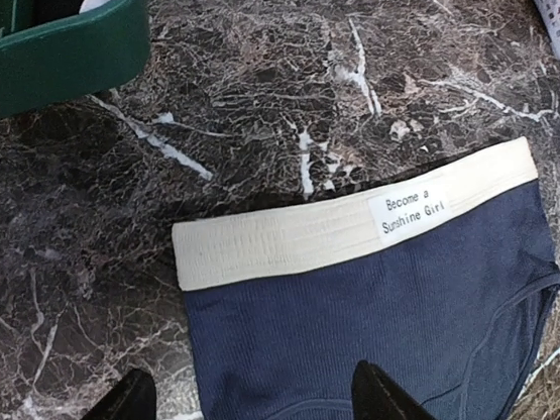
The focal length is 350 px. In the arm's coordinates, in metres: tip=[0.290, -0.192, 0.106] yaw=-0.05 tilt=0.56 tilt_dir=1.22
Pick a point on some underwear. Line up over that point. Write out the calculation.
Underwear: at (427, 277)
Where the gripper would land: (223, 322)
Error right in the picture ≈ 0.131 m
Error up in the picture ≈ 0.016 m
Picture right, in the arm's axes = (cos(yaw), sin(yaw)) = (cos(-0.05), sin(-0.05)) = (0.999, -0.050)
Picture up, in the arm's axes = (-sin(yaw), cos(yaw)) = (0.050, 0.999)
Move = error right × picture right + error up × picture up = 0.131 × (0.999, -0.050) + 0.016 × (0.050, 0.999) = (0.132, 0.009) m
Goal = tip + move = (0.290, -0.192) + (0.132, 0.009) = (0.422, -0.183) m
Distance to move = √(0.132² + 0.009²) = 0.132 m
Already lined up (within 0.02 m)? 0.132 ≥ 0.02, so no
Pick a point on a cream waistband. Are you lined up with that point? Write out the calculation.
Cream waistband: at (225, 250)
Where the gripper would land: (223, 322)
Error right in the picture ≈ 0.001 m
Error up in the picture ≈ 0.038 m
Picture right, in the arm's axes = (cos(yaw), sin(yaw)) = (cos(-0.05), sin(-0.05)) = (0.999, -0.050)
Picture up, in the arm's axes = (-sin(yaw), cos(yaw)) = (0.050, 0.999)
Move = error right × picture right + error up × picture up = 0.001 × (0.999, -0.050) + 0.038 × (0.050, 0.999) = (0.003, 0.038) m
Goal = tip + move = (0.290, -0.192) + (0.003, 0.038) = (0.293, -0.154) m
Distance to move = √(0.003² + 0.038²) = 0.038 m
Lined up (within 0.02 m)? 0.038 ≥ 0.02, so no
